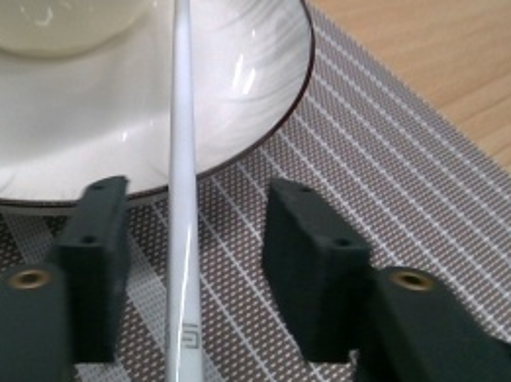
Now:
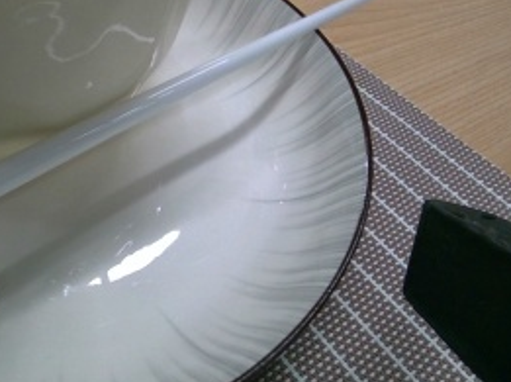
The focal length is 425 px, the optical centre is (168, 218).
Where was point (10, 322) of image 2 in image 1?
[36, 161]
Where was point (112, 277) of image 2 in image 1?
[113, 141]
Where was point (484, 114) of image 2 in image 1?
[426, 65]
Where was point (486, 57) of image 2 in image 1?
[437, 23]
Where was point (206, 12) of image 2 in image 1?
out of view
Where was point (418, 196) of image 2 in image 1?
[359, 116]
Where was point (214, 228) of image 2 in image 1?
[193, 116]
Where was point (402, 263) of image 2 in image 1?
[338, 159]
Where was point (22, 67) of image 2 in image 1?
out of view
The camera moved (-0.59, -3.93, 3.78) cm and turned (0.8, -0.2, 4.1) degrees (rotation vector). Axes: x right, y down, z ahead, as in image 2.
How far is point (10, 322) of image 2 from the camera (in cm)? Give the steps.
Match in image 1: (36, 161)
Lens distortion: small
Corrected for the turn = (36, 161) rotated by (-0.8, 0.2, -4.1) degrees = (34, 177)
Parallax in y = 177 - 322 = -145 px
Pixels from centre = 177 - 218 = -41 px
Depth = (focal length * move down - pixels from centre * move ahead) / parallax = (425 * (-3.93) - (-41) * 3.78) / (-145) = (-1670.25 - (-154.98)) / (-145) = -1515.27 / (-145) = 10.5 cm
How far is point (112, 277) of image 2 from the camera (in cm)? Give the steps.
Match in image 1: (113, 141)
Lens distortion: small
Corrected for the turn = (113, 141) rotated by (-0.8, 0.2, -4.1) degrees = (109, 151)
Parallax in y = 151 - 277 = -126 px
Pixels from centre = 151 - 218 = -67 px
Depth = (focal length * move down - pixels from centre * move ahead) / parallax = (425 * (-3.93) - (-67) * 3.78) / (-126) = (-1670.25 - (-253.26)) / (-126) = -1416.99 / (-126) = 11.2 cm
